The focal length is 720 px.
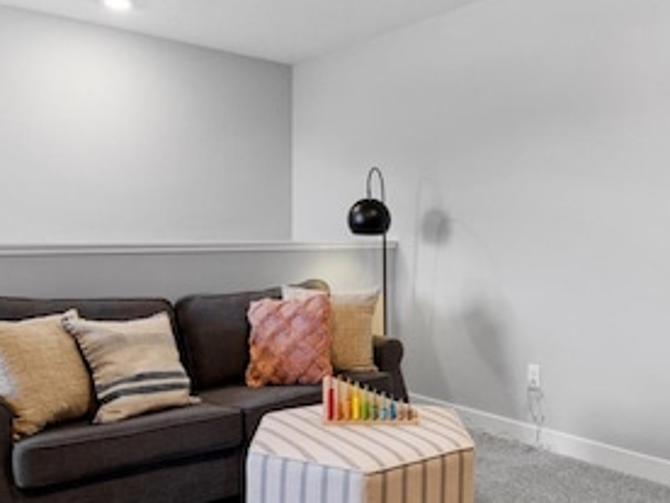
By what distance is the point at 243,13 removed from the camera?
4266 millimetres

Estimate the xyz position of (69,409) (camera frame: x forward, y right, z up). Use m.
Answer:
(2.68, -0.92, -0.56)

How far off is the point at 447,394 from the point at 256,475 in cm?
211

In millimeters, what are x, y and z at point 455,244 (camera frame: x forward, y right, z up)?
(4040, 702, 43)

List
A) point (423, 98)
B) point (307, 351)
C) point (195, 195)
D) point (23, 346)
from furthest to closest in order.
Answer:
point (195, 195) → point (423, 98) → point (307, 351) → point (23, 346)

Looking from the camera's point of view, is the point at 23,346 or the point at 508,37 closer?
the point at 23,346

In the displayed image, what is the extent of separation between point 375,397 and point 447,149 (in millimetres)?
1963

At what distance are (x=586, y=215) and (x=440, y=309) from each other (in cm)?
115

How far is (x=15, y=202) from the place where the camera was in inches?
172

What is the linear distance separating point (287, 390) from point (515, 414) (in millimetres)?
1299

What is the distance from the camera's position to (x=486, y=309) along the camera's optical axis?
3.84 metres

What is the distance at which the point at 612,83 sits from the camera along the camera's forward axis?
10.4 ft

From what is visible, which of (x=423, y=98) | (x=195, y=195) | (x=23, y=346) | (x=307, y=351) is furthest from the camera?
(x=195, y=195)

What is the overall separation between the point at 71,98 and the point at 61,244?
5.14ft

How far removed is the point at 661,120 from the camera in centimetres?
296

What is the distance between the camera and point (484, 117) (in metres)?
3.83

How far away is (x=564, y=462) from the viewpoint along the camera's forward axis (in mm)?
3288

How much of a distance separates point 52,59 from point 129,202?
965 millimetres

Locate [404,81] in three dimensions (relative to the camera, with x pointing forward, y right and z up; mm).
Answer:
(4396, 446, 1057)

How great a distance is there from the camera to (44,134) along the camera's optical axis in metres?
4.44

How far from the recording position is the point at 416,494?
2060 millimetres

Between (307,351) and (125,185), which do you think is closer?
(307,351)

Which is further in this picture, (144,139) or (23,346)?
(144,139)
